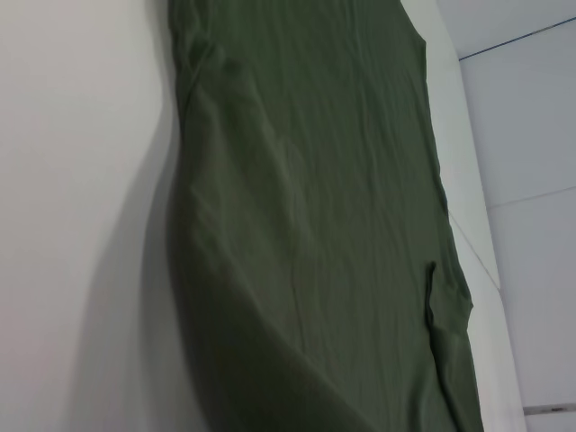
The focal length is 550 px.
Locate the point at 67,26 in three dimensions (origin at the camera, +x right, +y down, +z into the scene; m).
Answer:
(-0.073, -0.066, 0.189)

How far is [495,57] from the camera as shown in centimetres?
124.5

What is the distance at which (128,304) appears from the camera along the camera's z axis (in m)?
0.18

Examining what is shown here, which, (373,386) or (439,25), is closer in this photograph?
(373,386)

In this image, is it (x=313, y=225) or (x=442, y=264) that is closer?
(x=313, y=225)

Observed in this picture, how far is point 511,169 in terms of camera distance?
3.670 feet

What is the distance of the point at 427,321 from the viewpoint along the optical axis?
49.8 centimetres

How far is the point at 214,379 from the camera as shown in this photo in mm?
208

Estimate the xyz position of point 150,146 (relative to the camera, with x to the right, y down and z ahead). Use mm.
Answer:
(-51, -28, 213)

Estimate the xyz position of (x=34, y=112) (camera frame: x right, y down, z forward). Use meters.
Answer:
(-0.075, -0.033, 0.168)

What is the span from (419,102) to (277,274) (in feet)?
1.64

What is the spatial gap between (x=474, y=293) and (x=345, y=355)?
504 mm

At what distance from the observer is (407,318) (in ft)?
1.48

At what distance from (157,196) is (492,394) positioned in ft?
2.09

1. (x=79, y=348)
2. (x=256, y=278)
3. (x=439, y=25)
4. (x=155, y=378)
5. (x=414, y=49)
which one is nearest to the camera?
(x=79, y=348)

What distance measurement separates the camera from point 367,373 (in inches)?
13.74

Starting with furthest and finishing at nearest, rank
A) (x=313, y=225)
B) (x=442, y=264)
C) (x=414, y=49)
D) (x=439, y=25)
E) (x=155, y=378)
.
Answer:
1. (x=439, y=25)
2. (x=414, y=49)
3. (x=442, y=264)
4. (x=313, y=225)
5. (x=155, y=378)

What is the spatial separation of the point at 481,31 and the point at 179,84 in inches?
45.04

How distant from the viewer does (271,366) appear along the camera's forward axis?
20.7cm

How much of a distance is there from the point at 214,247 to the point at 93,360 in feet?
0.20

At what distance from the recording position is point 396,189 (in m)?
0.52

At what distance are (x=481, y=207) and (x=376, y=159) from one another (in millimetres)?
623
